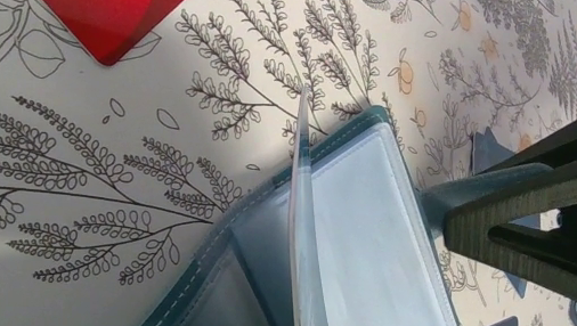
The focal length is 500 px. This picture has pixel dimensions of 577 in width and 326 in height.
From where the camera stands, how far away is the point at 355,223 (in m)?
0.15

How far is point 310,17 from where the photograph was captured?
0.539 ft

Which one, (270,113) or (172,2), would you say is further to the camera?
(270,113)

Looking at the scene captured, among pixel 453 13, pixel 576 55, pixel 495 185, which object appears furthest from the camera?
pixel 576 55

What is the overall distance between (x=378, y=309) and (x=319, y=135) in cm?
5.9

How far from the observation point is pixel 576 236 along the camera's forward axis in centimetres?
19.4

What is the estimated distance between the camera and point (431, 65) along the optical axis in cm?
21.8

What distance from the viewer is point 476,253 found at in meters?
0.19

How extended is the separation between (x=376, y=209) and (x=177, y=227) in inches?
2.67

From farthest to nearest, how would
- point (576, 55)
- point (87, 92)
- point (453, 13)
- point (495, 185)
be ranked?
point (576, 55) > point (453, 13) > point (495, 185) > point (87, 92)

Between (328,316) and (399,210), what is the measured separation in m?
0.04

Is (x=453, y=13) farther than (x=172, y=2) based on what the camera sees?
Yes

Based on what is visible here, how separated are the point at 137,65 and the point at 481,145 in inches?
7.16

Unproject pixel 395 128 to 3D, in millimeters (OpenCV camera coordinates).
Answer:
(42, -13, 193)

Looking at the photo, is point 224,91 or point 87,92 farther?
point 224,91

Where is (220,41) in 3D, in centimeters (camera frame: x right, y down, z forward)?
(-1.9, -3.3, 13.7)

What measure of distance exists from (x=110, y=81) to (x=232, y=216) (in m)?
0.05

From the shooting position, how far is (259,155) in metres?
0.14

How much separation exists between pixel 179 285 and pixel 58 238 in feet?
0.10

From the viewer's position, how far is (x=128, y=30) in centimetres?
11.7

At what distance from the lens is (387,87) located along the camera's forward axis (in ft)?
0.63

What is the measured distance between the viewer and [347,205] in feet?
0.50

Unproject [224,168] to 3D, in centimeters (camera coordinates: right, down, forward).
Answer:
(-1.7, 0.1, 13.4)
